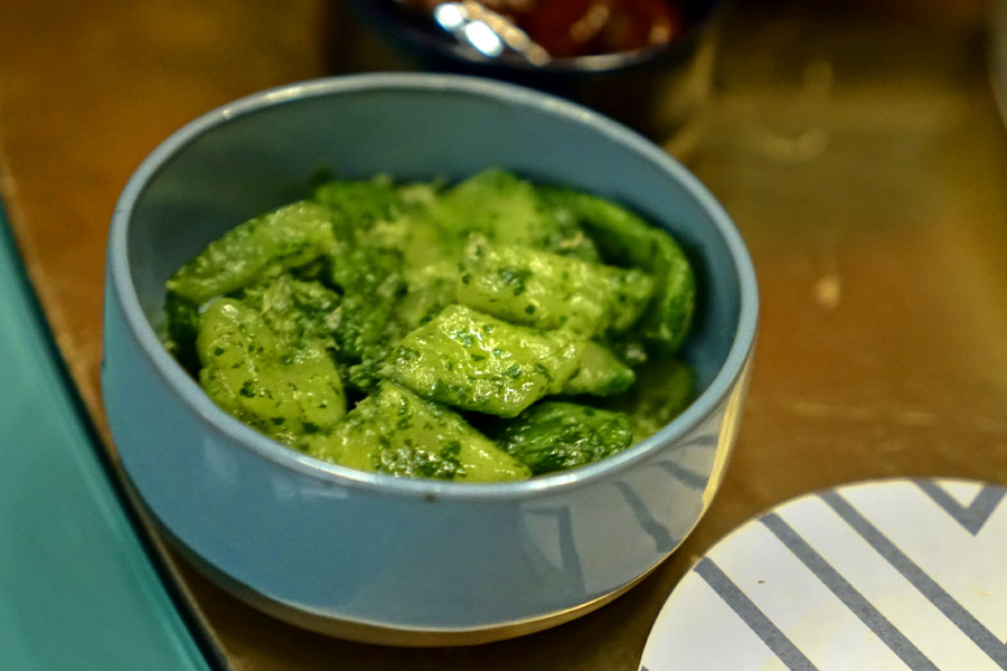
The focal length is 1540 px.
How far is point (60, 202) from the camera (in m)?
0.383
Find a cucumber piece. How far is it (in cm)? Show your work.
Location: (412, 441)
Opposite edges: (309, 436), (526, 468)
Size in the image = sqrt((526 - 309)^2 + (468 - 436)^2) = 219 px
Actual size ≈ 3.9 cm
Distance from the camera = focal length * actual size / size in the image = 1540 * 3.9 / 219 = 27.4 cm
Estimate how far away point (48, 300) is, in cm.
35.8
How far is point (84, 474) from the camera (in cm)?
31.6
